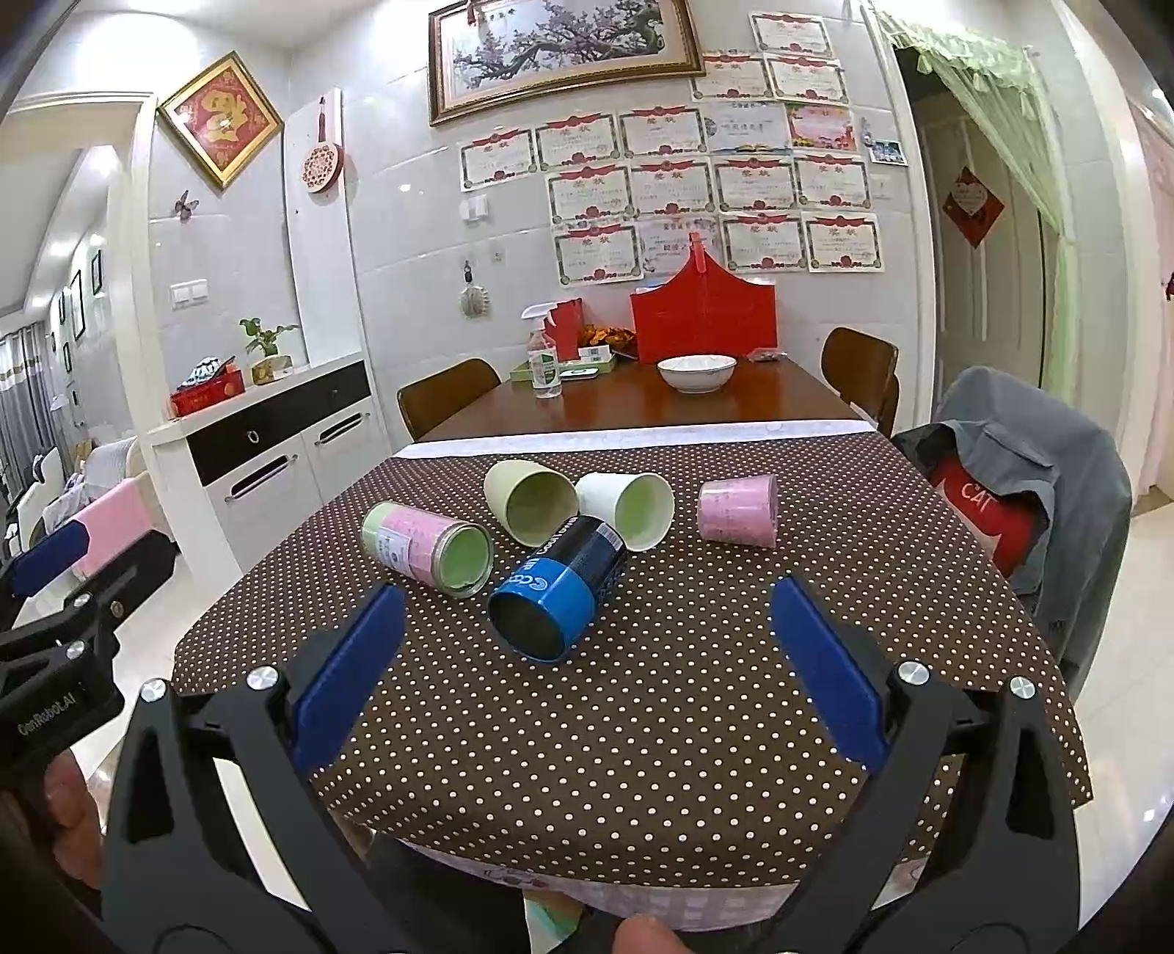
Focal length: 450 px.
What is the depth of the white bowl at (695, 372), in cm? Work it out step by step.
Actual size: about 14.7 cm
Edge pixels: (661, 374), (731, 374)
Apparent size = 731 - 661 = 70 px
Depth = focal length * actual size / apparent size = 450 * 14.7 / 70 = 94.5 cm
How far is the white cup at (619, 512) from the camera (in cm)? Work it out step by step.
Actual size: about 9.2 cm
Edge pixels: (580, 512), (673, 512)
Apparent size = 673 - 580 = 93 px
Depth = focal length * actual size / apparent size = 450 * 9.2 / 93 = 44.5 cm
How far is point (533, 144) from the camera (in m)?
1.267
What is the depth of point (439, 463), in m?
0.718
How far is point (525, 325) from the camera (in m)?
1.524
